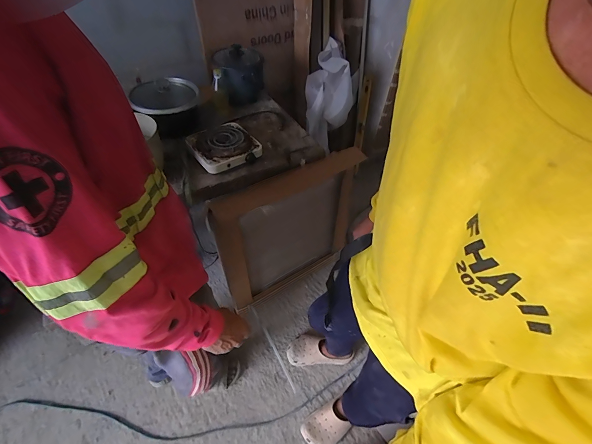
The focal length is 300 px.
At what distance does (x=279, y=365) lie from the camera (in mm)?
1200

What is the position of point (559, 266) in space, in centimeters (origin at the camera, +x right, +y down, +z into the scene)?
(15.1, 2.6, 18.0)

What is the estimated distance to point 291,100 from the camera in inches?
66.99

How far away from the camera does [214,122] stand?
1201 millimetres

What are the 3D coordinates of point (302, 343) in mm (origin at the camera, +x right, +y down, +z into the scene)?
(21, 481, 1205)

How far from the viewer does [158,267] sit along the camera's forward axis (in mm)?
493

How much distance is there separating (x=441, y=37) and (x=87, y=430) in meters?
1.409

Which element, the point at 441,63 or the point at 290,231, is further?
the point at 290,231

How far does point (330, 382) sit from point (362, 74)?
67.19 inches

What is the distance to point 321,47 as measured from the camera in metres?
1.675

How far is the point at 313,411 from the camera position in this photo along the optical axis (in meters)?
1.095

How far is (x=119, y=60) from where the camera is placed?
120.7 centimetres

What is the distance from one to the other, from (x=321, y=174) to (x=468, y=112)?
2.922ft

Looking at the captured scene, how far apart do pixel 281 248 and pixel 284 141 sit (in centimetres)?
43.8

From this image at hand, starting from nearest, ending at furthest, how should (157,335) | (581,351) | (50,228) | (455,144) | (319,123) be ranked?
(581,351) → (455,144) → (50,228) → (157,335) → (319,123)

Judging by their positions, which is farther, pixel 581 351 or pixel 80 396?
pixel 80 396

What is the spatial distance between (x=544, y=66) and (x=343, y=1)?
187.7cm

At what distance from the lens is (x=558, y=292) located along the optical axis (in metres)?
0.187

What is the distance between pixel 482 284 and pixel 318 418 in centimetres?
102.3

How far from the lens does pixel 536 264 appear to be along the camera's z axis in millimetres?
192

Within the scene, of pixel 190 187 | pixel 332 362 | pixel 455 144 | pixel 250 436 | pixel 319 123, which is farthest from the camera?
pixel 319 123

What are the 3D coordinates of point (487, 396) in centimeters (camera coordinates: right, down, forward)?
(19.0, 17.4, 31.0)

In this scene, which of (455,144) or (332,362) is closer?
(455,144)
